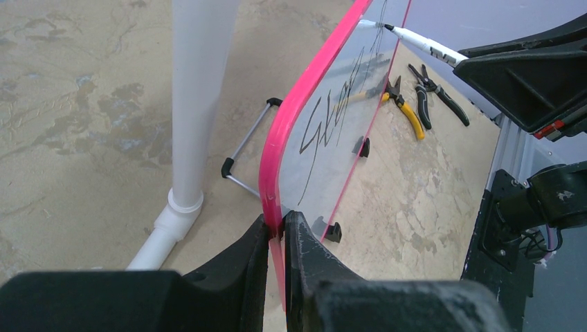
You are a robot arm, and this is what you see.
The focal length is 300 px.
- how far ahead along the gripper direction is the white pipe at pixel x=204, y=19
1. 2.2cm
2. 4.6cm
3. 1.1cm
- 2
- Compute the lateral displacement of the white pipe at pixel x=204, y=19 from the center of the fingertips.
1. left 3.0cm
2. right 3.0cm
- 1
